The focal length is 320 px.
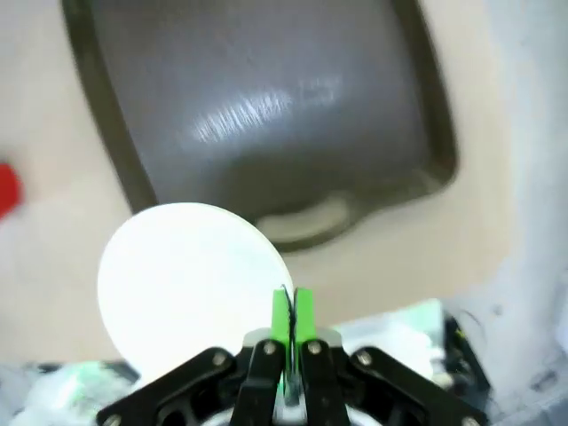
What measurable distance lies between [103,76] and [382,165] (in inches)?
10.46

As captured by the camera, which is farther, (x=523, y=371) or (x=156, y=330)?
(x=523, y=371)

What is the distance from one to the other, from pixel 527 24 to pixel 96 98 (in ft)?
4.103

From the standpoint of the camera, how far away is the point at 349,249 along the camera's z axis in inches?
11.94

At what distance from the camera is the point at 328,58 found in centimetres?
23.5

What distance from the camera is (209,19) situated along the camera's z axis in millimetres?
225

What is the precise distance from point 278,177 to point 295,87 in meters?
0.079

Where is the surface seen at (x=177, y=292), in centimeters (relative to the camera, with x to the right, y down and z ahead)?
(-6.5, 4.2, 17.7)

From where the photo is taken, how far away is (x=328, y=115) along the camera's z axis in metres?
0.253

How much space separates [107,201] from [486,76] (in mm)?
384

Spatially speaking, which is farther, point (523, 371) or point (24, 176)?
point (523, 371)

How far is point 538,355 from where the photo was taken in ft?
4.041

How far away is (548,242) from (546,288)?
24.4cm

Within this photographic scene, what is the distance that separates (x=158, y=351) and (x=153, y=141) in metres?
0.181

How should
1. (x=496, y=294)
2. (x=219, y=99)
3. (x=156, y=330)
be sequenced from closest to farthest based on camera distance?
(x=156, y=330), (x=219, y=99), (x=496, y=294)

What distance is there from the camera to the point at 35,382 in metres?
0.575

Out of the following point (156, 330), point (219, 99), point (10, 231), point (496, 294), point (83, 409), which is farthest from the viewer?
point (496, 294)

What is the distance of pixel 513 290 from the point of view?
3.593 feet

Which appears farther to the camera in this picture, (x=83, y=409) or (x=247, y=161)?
(x=83, y=409)

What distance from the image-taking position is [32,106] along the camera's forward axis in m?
0.257

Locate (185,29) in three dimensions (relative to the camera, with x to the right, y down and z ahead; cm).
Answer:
(-8.6, -16.0, 22.8)

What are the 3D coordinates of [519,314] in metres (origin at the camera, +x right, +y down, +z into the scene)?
(1.035, 0.423, 1.137)

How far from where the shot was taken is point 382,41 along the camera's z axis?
0.741 ft
